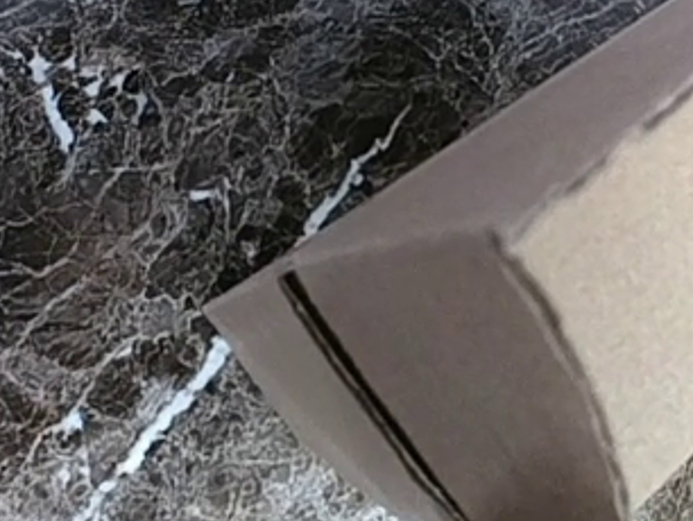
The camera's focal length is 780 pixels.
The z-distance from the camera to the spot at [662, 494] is 30.9 centimetres.
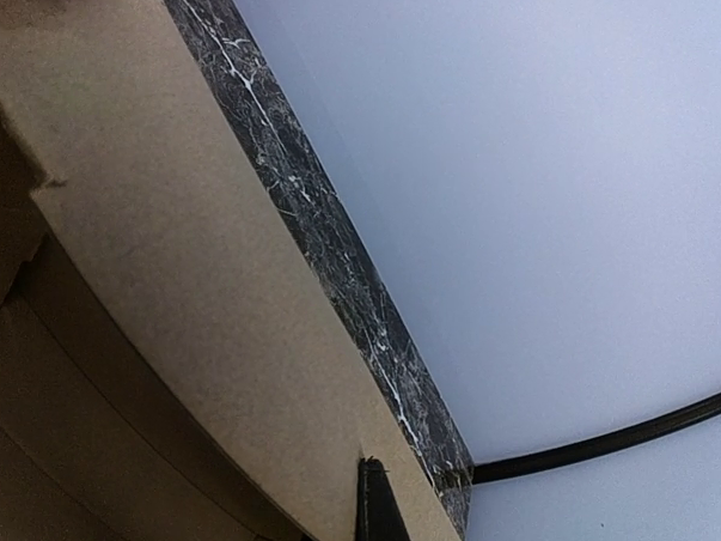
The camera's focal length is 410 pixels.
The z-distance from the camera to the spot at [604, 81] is 44.3 centimetres.
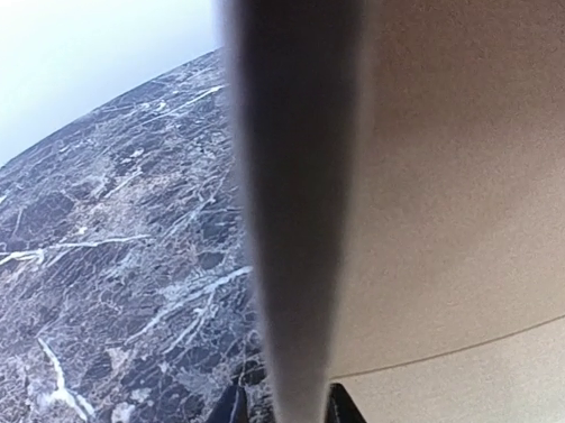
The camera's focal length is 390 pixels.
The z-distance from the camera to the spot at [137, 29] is 49.7 centimetres.
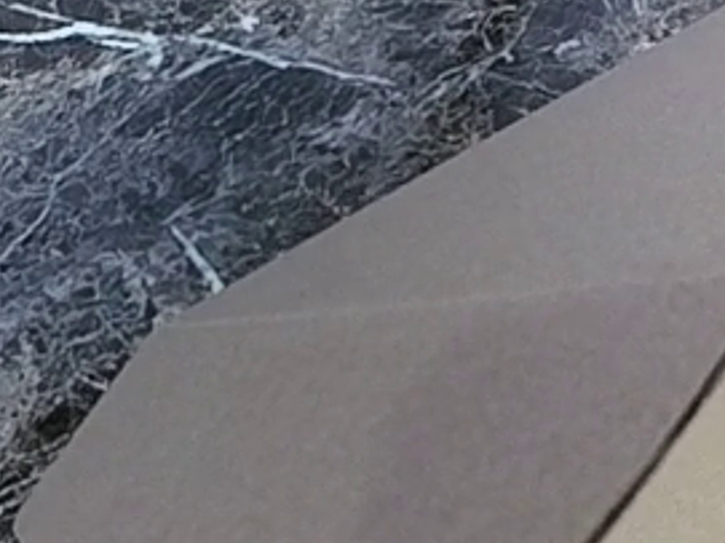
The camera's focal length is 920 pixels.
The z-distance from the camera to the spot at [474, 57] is 36.9 centimetres.
